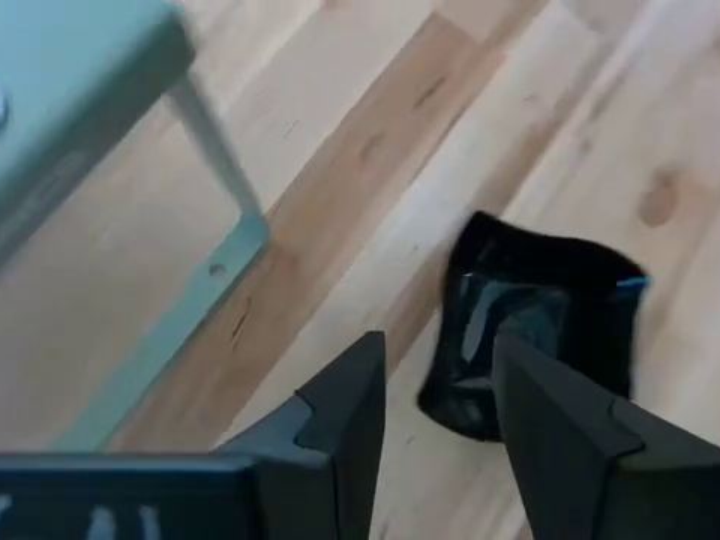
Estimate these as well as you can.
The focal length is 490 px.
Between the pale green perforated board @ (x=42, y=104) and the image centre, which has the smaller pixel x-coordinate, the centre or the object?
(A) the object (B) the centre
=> A
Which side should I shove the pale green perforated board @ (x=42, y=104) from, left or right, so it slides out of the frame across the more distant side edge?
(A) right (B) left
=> B
